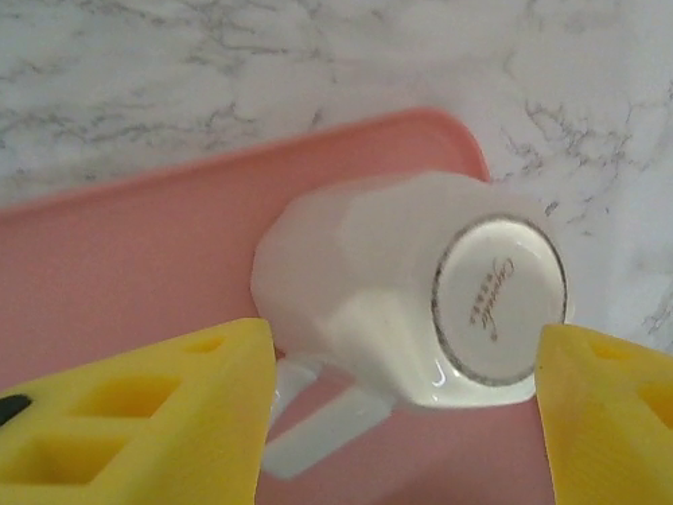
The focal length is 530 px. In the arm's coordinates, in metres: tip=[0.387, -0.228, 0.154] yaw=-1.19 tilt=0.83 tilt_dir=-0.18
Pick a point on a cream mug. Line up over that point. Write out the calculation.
Cream mug: pixel (417, 284)
Spot straight below the gripper: (236, 302)
Error right in the image ≈ 0.019 m
Error up in the image ≈ 0.011 m
Image right, in the arm's axes = (cos(yaw), sin(yaw)) = (cos(-1.19), sin(-1.19)) = (0.372, -0.928)
Image up, in the arm's axes = (-sin(yaw), cos(yaw)) = (0.928, 0.372)
Move = error right · image right + error up · image up = 0.019 · (0.372, -0.928) + 0.011 · (0.928, 0.372) = (0.017, -0.014) m
Goal = tip + move = (0.387, -0.228) + (0.017, -0.014) = (0.404, -0.242) m
Distance to move = √(0.017² + (-0.014)²) = 0.022 m
Lined up already (within 0.02 m)? 0.022 ≥ 0.02, so no
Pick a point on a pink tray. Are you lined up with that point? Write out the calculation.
Pink tray: pixel (102, 271)
Spot straight below the gripper: (236, 302)
Error right in the image ≈ -0.049 m
Error up in the image ≈ 0.012 m
Image right, in the arm's axes = (cos(yaw), sin(yaw)) = (cos(-1.19), sin(-1.19)) = (0.372, -0.928)
Image up, in the arm's axes = (-sin(yaw), cos(yaw)) = (0.928, 0.372)
Move = error right · image right + error up · image up = -0.049 · (0.372, -0.928) + 0.012 · (0.928, 0.372) = (-0.007, 0.050) m
Goal = tip + move = (0.387, -0.228) + (-0.007, 0.050) = (0.380, -0.178) m
Distance to move = √((-0.007)² + 0.050²) = 0.050 m
Lined up (within 0.02 m)? 0.050 ≥ 0.02, so no
